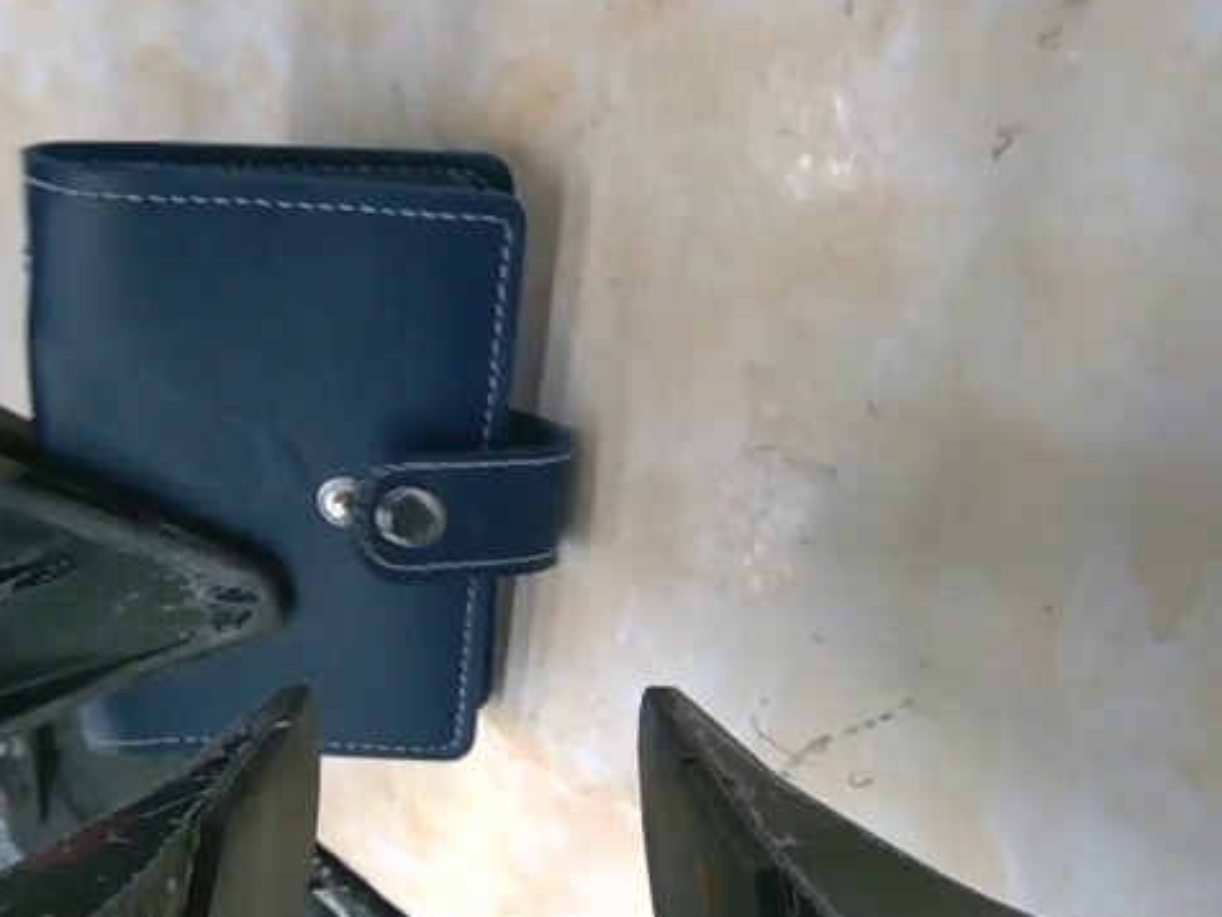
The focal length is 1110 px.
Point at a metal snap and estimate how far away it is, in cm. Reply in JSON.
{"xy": [414, 517], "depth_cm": 18.0}
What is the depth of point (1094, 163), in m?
0.123
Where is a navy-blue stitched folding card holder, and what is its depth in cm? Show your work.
Position in the image: (278, 286)
Endpoints: (44, 450), (571, 450)
Apparent span = 571 - 44 = 527 px
Actual span ≈ 8.5 cm
Depth = focal length * actual span / apparent span = 1110 * 8.5 / 527 = 17.9 cm
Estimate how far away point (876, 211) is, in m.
0.142
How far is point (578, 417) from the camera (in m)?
0.187
